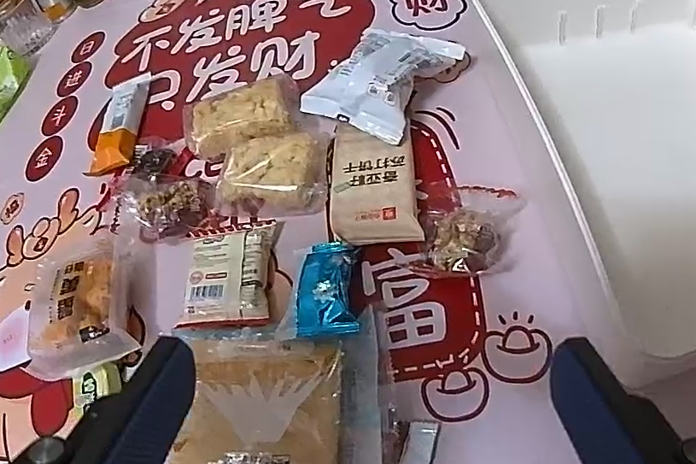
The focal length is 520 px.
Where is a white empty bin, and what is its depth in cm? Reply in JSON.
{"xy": [687, 151], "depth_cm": 35.1}
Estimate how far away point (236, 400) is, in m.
0.287
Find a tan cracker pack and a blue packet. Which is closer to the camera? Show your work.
Tan cracker pack: at (376, 190), depth ≈ 36.1 cm
Blue packet: at (329, 292), depth ≈ 31.4 cm
Depths: 31.4 < 36.1
Answer: blue packet
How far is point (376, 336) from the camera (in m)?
0.309
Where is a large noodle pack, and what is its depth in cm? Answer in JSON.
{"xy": [265, 416], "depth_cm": 27.8}
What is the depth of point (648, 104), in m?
0.382
